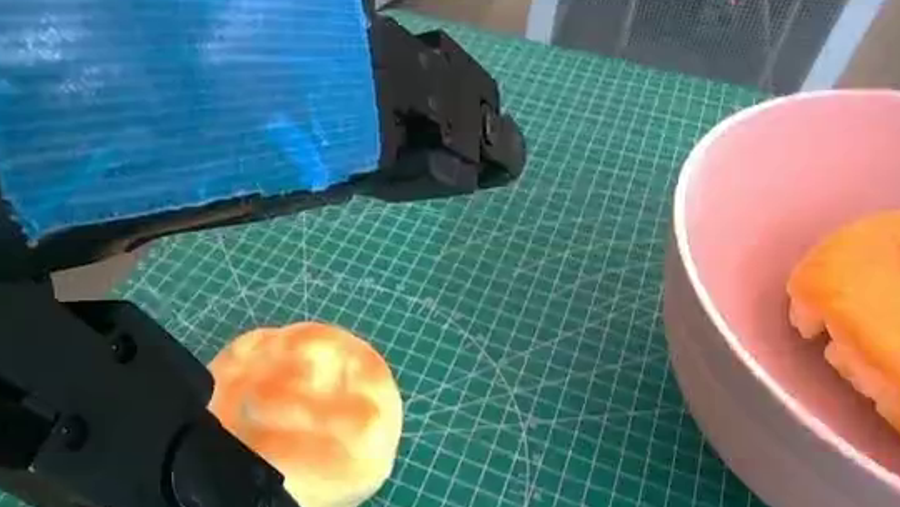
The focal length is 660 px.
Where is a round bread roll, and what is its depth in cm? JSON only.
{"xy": [305, 392], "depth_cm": 22.9}
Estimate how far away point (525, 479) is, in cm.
25.2
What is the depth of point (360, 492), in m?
0.230
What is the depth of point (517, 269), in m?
0.323
